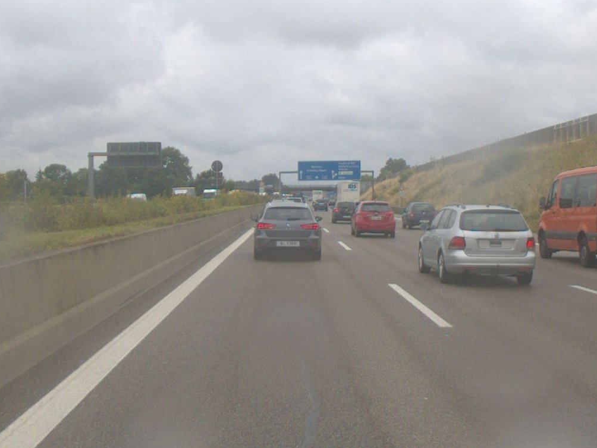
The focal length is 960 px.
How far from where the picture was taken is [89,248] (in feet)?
38.6

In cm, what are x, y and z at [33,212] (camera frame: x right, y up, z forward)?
(-456, 20, 1653)

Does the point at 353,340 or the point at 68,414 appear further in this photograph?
the point at 353,340

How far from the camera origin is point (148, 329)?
11.2m

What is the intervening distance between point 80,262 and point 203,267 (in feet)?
33.4

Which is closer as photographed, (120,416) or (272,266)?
(120,416)

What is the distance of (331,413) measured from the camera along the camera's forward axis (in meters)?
6.89

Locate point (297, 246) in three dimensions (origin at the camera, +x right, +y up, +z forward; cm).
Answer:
(-2, -49, 2243)

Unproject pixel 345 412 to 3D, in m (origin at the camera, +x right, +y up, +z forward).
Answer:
(0.34, -1.31, 7.03)

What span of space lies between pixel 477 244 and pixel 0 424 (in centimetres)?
1125

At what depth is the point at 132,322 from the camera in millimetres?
11825

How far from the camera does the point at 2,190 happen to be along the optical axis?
45.4 ft

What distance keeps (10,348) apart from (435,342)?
457 cm

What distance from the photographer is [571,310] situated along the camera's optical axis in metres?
13.7

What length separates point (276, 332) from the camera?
36.3 feet

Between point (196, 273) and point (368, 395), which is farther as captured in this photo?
point (196, 273)

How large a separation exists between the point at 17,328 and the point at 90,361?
86cm

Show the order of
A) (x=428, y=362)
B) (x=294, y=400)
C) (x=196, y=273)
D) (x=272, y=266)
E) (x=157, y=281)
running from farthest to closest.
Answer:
(x=272, y=266)
(x=196, y=273)
(x=157, y=281)
(x=428, y=362)
(x=294, y=400)

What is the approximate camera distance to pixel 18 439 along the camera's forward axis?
19.9 feet

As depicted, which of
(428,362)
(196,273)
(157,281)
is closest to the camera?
(428,362)

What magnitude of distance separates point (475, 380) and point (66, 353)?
3.91m

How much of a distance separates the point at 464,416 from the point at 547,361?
281cm

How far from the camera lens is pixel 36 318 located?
8993 millimetres
